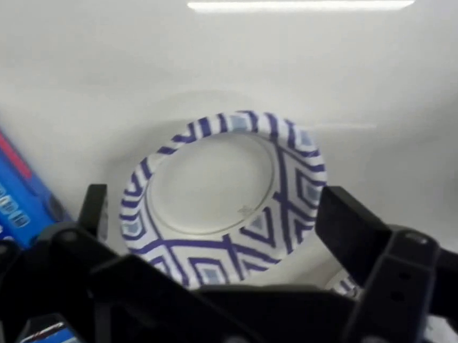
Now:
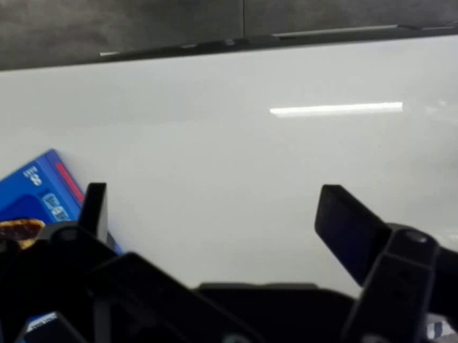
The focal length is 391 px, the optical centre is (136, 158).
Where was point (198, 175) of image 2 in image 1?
[166, 128]
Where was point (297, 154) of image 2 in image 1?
[279, 104]
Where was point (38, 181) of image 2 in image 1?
out of view
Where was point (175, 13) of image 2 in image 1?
out of view
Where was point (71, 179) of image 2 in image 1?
[4, 139]
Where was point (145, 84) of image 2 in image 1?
[107, 8]
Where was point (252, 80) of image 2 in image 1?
[245, 13]
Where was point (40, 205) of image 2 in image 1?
out of view
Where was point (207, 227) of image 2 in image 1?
[170, 185]
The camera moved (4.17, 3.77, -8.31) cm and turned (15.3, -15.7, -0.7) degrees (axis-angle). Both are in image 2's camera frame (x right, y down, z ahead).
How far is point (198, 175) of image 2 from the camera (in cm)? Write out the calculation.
In image 1: (166, 128)
Lens distortion: small
Corrected for the turn = (166, 128) rotated by (-15.3, 15.7, 0.7) degrees = (281, 237)
Parallax in x = 281 − 198 = 83 px
Pixels from centre = 281 − 136 = 145 px
Depth = (focal length × move right − pixels from centre × move ahead) ÷ parallax = (391 × 4.17 − 145 × (-8.31)) ÷ 83 = (1630.47 − (-1204.95)) ÷ 83 = 2835.42 ÷ 83 = 34.2 cm
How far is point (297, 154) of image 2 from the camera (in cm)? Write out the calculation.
In image 1: (279, 104)
Lens distortion: small
Corrected for the turn = (279, 104) rotated by (-15.3, 15.7, 0.7) degrees = (418, 212)
Parallax in x = 418 − 297 = 121 px
Pixels from centre = 418 − 136 = 282 px
Depth = (focal length × move right − pixels from centre × move ahead) ÷ parallax = (391 × 4.17 − 282 × (-8.31)) ÷ 121 = (1630.47 − (-2343.42)) ÷ 121 = 3973.89 ÷ 121 = 32.8 cm
